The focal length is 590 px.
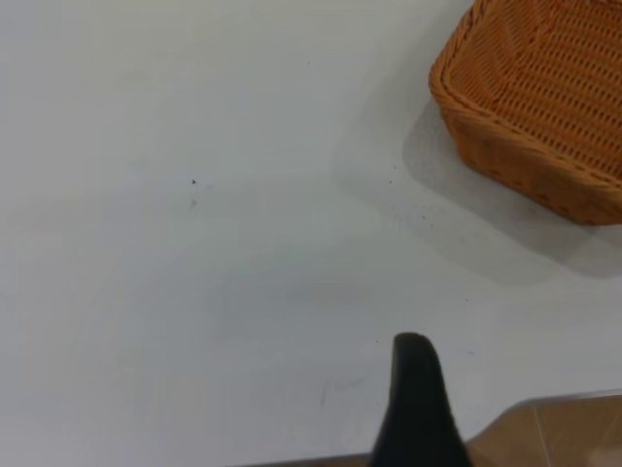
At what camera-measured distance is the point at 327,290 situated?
45.9cm

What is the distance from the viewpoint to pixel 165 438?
41.2 centimetres

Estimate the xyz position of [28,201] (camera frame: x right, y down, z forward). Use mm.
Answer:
(-241, -32, 501)

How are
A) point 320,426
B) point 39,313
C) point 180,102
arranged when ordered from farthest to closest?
point 180,102
point 39,313
point 320,426

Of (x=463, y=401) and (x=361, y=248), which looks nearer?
(x=463, y=401)

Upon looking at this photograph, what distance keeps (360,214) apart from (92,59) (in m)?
0.301

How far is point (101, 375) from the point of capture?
434 millimetres

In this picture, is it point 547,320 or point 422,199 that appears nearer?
point 547,320

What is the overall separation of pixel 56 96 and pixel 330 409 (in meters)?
0.376

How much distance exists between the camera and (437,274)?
1.515 ft

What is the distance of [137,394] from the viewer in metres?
0.426

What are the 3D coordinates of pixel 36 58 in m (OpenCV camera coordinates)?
(-0.267, -0.173, 0.572)

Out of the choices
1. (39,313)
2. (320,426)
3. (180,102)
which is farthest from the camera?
(180,102)

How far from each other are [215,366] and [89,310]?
0.108m

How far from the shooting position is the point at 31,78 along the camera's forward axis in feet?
1.842

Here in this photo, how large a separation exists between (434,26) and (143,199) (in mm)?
319

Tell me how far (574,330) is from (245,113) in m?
0.325

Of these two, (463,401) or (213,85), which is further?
(213,85)

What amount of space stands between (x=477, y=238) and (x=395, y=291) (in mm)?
81

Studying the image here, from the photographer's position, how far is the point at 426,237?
1.562 feet

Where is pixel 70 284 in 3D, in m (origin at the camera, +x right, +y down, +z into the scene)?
(-0.192, 0.034, 0.467)

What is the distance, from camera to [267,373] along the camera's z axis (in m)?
0.431

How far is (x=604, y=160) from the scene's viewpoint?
0.491 metres
